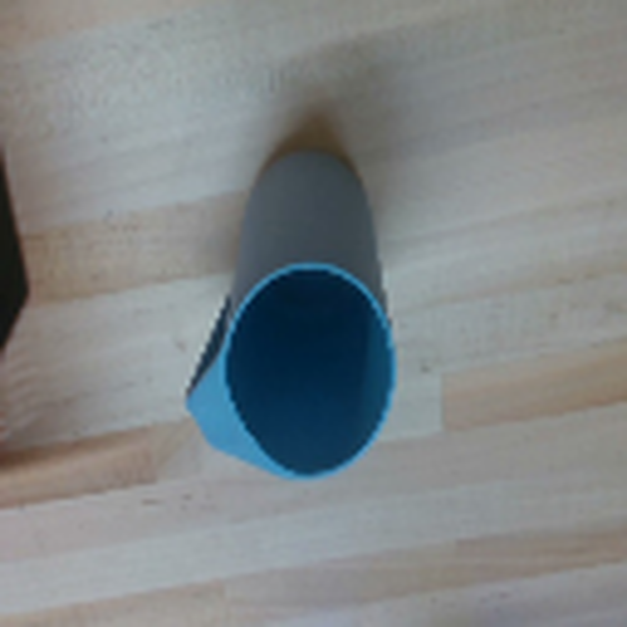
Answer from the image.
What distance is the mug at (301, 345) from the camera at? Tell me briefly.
About 34.3 cm from the camera.
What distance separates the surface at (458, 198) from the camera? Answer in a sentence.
It's 33.8 cm away.
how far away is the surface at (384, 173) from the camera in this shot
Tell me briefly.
Maybe 33.2 cm.
